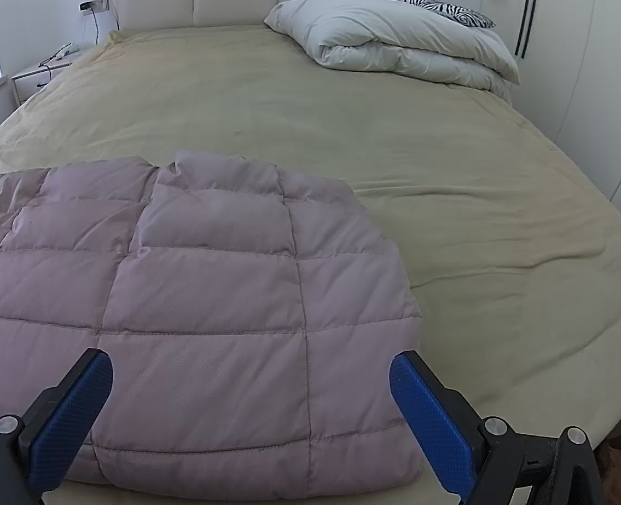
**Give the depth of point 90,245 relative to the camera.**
25.7 cm

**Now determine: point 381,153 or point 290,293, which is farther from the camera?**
point 381,153

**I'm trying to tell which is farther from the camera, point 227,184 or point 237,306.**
point 227,184

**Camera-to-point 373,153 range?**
53.2 cm

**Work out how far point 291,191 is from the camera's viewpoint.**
34.0 cm

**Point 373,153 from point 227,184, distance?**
29.0 cm

